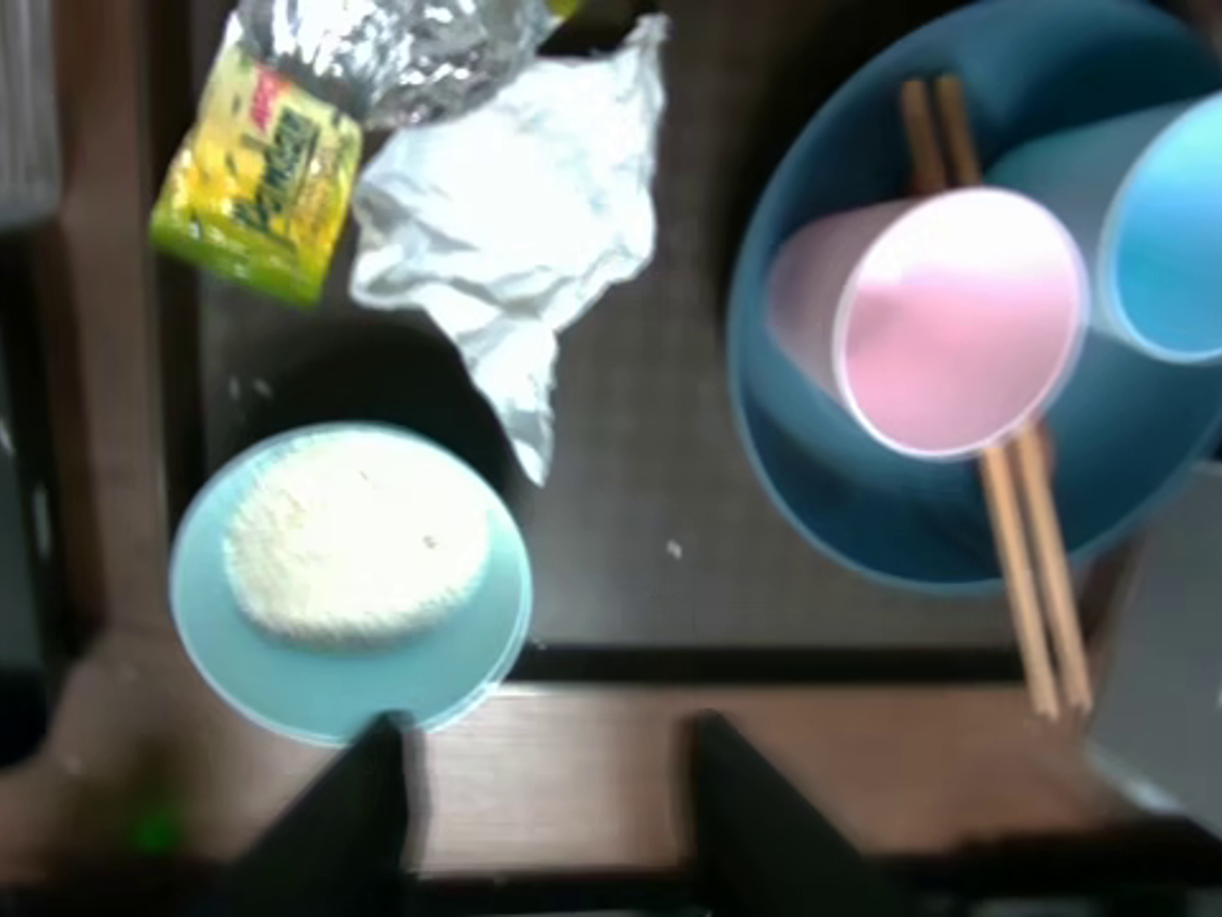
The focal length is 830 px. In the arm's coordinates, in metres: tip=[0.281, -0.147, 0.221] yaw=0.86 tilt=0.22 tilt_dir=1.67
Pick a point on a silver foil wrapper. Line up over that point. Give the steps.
Silver foil wrapper: pixel (400, 59)
Where the gripper would land: (447, 374)
Offset right in the image ≈ -0.013 m
Offset up in the image ≈ 0.105 m
Image right, in the arm's axes = (cos(yaw), sin(yaw)) = (cos(0.86), sin(0.86)) = (0.652, 0.758)
Image up, in the arm's axes = (-sin(yaw), cos(yaw)) = (-0.758, 0.652)
Move = offset right × image right + offset up × image up = -0.013 × (0.652, 0.758) + 0.105 × (-0.758, 0.652) = (-0.088, 0.059) m
Goal = tip + move = (0.281, -0.147) + (-0.088, 0.059) = (0.193, -0.088) m
Distance to move = √((-0.088)² + 0.059²) = 0.106 m
Lined up before moving (within 0.02 m)? 0.106 ≥ 0.02, so no
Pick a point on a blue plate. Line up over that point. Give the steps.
Blue plate: pixel (1062, 62)
Where the gripper would land: (447, 374)
Offset right in the image ≈ 0.207 m
Offset up in the image ≈ 0.109 m
Image right, in the arm's axes = (cos(yaw), sin(yaw)) = (cos(0.86), sin(0.86)) = (0.652, 0.758)
Image up, in the arm's axes = (-sin(yaw), cos(yaw)) = (-0.758, 0.652)
Move = offset right × image right + offset up × image up = 0.207 × (0.652, 0.758) + 0.109 × (-0.758, 0.652) = (0.052, 0.228) m
Goal = tip + move = (0.281, -0.147) + (0.052, 0.228) = (0.333, 0.081) m
Distance to move = √(0.052² + 0.228²) = 0.234 m
Lined up before moving (within 0.02 m)? 0.234 ≥ 0.02, so no
